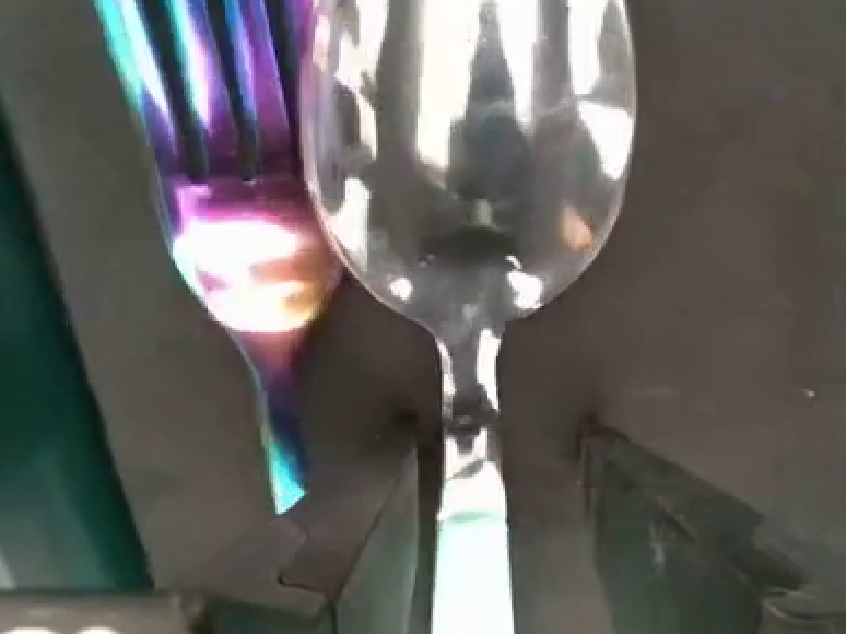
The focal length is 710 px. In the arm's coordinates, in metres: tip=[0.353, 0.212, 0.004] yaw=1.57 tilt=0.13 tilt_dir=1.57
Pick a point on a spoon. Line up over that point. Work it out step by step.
Spoon: at (468, 112)
Where the gripper would land: (505, 460)
Gap right in the image ≈ -0.008 m
Gap up in the image ≈ 0.051 m
Image right, in the arm's axes = (cos(yaw), sin(yaw)) = (cos(1.57), sin(1.57)) = (0.001, 1.000)
Image up, in the arm's axes = (-sin(yaw), cos(yaw)) = (-1.000, 0.001)
Move = gap right × image right + gap up × image up = -0.008 × (0.001, 1.000) + 0.051 × (-1.000, 0.001) = (-0.051, -0.008) m
Goal = tip + move = (0.353, 0.212) + (-0.051, -0.008) = (0.302, 0.204) m
Length of the move = √((-0.051)² + (-0.008)²) = 0.052 m
Lined up to begin with (within 0.02 m)? 0.052 ≥ 0.02, so no
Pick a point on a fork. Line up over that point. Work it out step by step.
Fork: at (228, 136)
Where the gripper would land: (505, 460)
Gap right in the image ≈ -0.037 m
Gap up in the image ≈ 0.049 m
Image right, in the arm's axes = (cos(yaw), sin(yaw)) = (cos(1.57), sin(1.57)) = (0.001, 1.000)
Image up, in the arm's axes = (-sin(yaw), cos(yaw)) = (-1.000, 0.001)
Move = gap right × image right + gap up × image up = -0.037 × (0.001, 1.000) + 0.049 × (-1.000, 0.001) = (-0.049, -0.037) m
Goal = tip + move = (0.353, 0.212) + (-0.049, -0.037) = (0.304, 0.175) m
Length of the move = √((-0.049)² + (-0.037)²) = 0.061 m
Lined up to begin with (within 0.02 m)? 0.061 ≥ 0.02, so no
